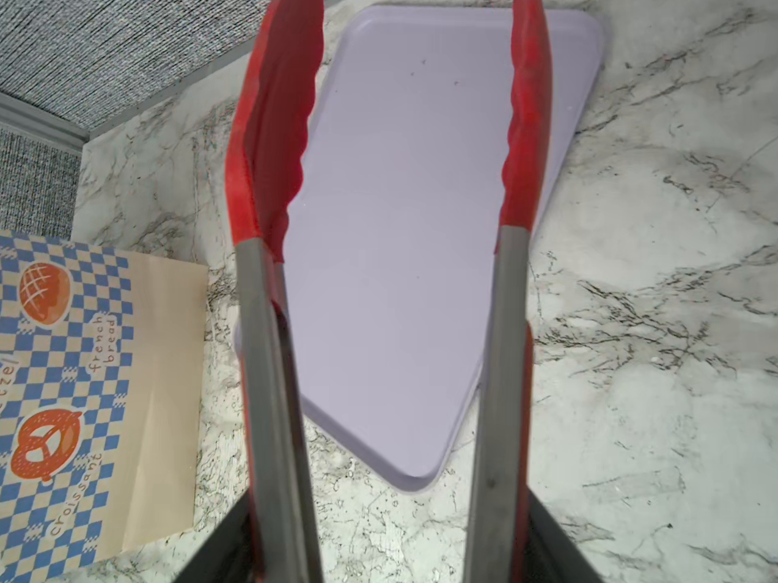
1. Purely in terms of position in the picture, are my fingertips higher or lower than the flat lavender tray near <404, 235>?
Lower.
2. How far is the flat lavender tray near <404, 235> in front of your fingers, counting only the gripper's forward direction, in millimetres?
284 mm.
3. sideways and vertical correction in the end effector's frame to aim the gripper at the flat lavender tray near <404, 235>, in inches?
0.7 in right, 2.1 in down.
